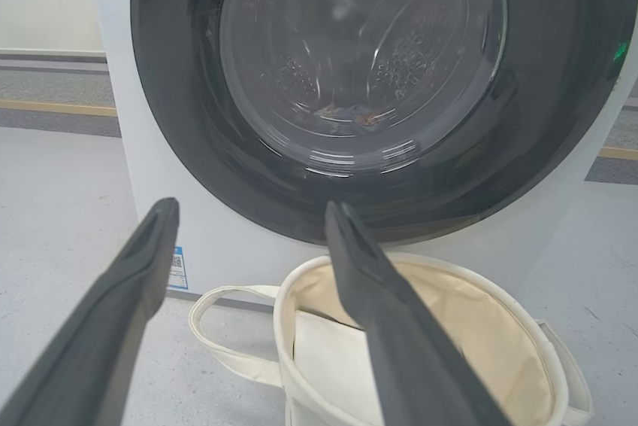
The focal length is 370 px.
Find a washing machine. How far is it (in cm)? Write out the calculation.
Position in the image: (377, 59)
Edges: (116, 100), (624, 100)
Apparent size = 624 - 116 = 508 px
Physical size ~ 60.1 cm
Depth = focal length * physical size / apparent size = 370 * 60.1 / 508 = 43.8 cm
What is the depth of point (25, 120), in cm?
154.5
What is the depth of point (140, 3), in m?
0.382
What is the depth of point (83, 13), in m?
1.467
